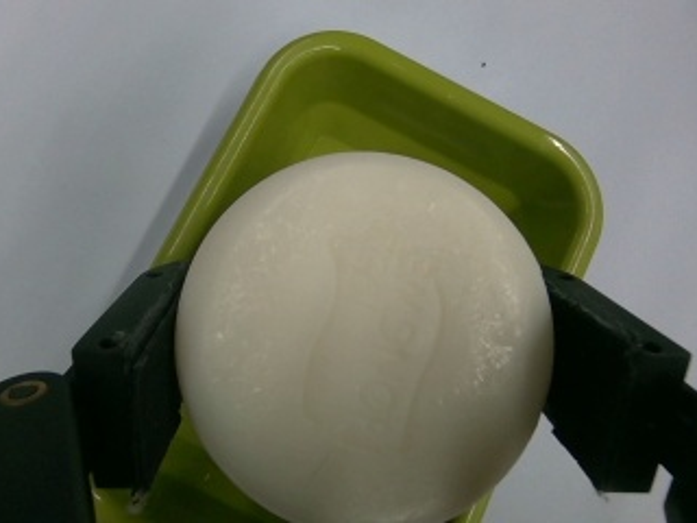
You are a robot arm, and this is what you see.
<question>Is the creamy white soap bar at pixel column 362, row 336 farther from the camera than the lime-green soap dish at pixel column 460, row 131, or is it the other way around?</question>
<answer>the lime-green soap dish</answer>
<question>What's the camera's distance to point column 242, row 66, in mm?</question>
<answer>around 152 millimetres</answer>
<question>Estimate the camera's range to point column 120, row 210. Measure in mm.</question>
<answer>around 139 millimetres</answer>
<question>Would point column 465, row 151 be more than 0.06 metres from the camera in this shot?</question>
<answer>yes</answer>
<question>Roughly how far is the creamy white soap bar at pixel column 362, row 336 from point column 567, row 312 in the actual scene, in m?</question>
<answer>around 0.037 metres</answer>
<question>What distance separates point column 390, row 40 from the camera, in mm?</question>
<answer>around 161 millimetres</answer>
